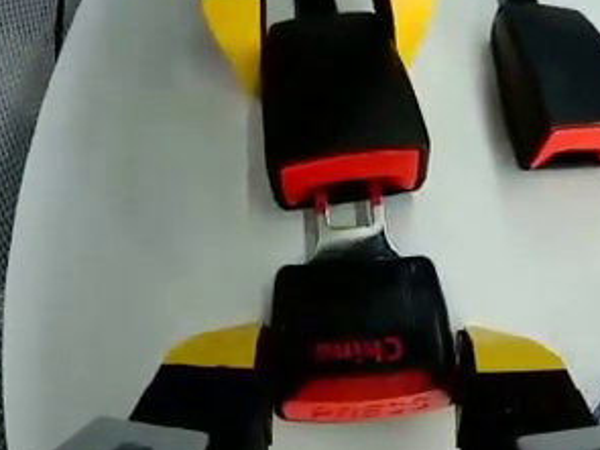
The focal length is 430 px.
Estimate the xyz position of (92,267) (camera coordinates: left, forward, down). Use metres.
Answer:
(0.080, 0.152, 0.019)

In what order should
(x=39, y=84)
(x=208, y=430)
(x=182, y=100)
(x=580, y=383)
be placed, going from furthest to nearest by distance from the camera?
(x=39, y=84) > (x=182, y=100) > (x=580, y=383) > (x=208, y=430)

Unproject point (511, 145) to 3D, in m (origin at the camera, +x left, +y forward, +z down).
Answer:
(-0.083, 0.153, -0.029)

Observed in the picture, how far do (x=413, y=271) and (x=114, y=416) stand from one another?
0.114 meters

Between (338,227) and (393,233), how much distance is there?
0.023m

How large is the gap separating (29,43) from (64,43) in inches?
1.13

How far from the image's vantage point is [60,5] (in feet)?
0.705

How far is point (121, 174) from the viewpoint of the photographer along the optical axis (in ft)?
0.542

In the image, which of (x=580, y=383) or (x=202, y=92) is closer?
(x=580, y=383)

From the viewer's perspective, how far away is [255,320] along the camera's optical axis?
14.2 cm

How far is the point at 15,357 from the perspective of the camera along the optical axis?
141 mm

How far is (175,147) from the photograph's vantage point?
0.549 feet

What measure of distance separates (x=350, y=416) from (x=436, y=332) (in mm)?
34

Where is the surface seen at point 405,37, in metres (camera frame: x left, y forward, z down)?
(-0.039, 0.147, -0.070)

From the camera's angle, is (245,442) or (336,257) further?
(336,257)

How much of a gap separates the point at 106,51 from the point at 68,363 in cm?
14.8

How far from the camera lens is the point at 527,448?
0.058 m

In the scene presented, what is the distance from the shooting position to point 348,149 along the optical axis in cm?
12.6

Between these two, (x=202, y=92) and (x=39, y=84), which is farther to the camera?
(x=39, y=84)

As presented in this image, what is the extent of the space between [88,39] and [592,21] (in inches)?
10.76

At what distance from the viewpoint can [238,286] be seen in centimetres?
14.6

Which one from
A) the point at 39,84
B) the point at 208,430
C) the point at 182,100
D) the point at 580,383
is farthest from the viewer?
the point at 39,84

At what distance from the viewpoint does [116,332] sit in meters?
0.143
